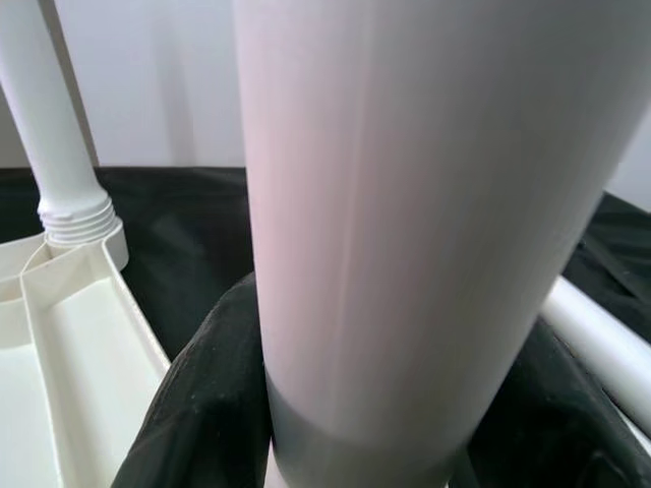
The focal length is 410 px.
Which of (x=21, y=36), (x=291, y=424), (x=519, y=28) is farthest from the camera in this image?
(x=21, y=36)

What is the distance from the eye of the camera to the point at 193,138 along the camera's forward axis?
1.840ft

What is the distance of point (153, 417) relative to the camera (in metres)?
0.056

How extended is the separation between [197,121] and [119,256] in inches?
9.35

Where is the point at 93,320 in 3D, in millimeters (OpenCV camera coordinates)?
(-198, 70, 349)

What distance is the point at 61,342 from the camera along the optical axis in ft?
1.072

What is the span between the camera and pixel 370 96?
0.042 metres

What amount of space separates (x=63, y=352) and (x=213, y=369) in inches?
12.91

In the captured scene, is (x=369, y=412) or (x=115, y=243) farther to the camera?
(x=115, y=243)

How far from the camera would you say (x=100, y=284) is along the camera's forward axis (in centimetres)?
37.7

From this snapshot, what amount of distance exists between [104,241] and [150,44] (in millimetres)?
282

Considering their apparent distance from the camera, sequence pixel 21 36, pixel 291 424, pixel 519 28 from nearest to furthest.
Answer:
pixel 519 28, pixel 291 424, pixel 21 36

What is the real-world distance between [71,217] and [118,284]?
69 millimetres

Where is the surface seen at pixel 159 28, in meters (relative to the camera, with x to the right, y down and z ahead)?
(-0.204, -0.256, 0.502)

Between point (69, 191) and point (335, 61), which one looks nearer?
point (335, 61)

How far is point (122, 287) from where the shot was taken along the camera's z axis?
0.356 m

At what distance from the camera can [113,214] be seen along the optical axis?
15.26 inches

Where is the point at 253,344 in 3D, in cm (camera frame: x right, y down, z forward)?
(-1.1, 1.6, 6.3)

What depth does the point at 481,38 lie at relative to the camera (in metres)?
0.038

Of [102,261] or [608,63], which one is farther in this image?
[102,261]

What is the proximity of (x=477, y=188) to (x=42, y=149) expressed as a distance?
38.2 cm

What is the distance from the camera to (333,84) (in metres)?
0.042

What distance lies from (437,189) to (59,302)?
0.403 m
